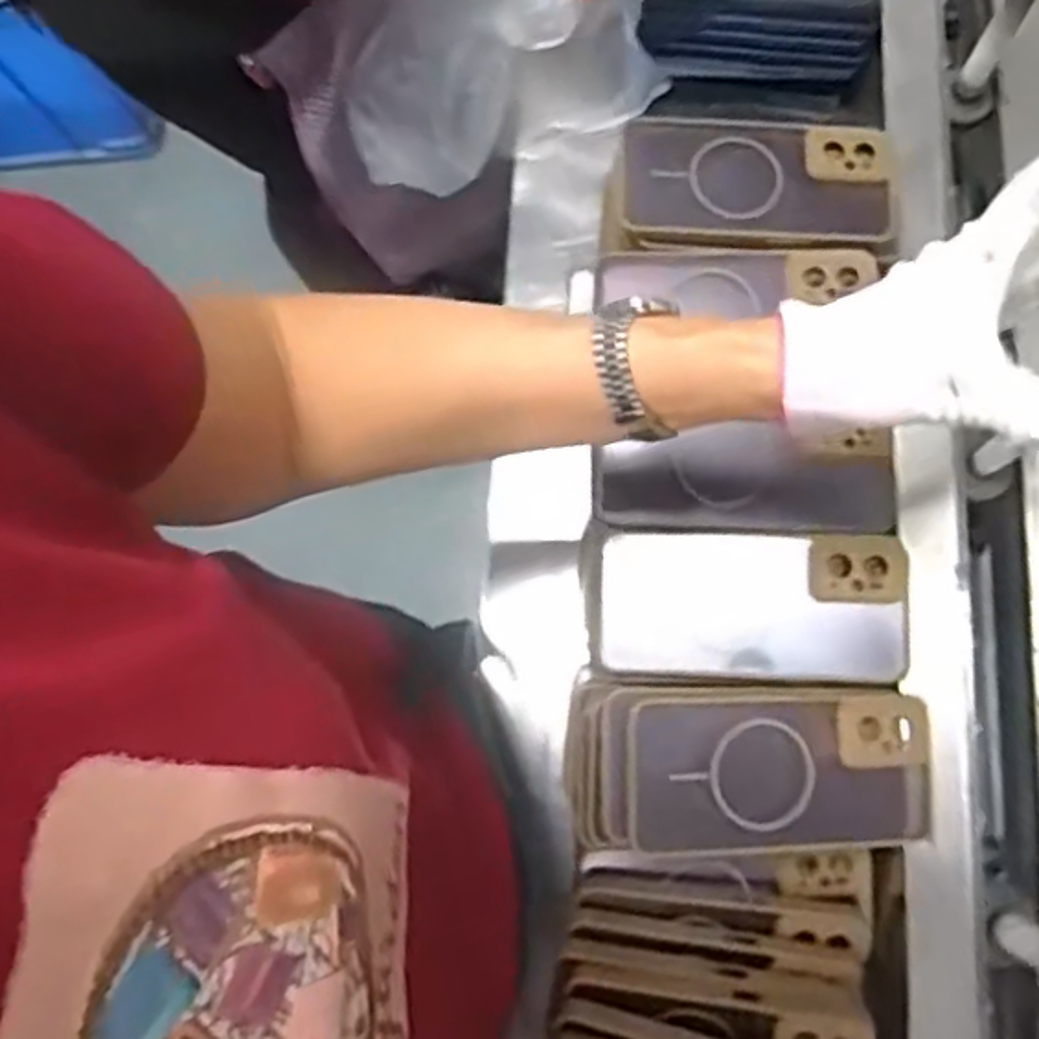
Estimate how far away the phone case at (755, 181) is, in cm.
62.3
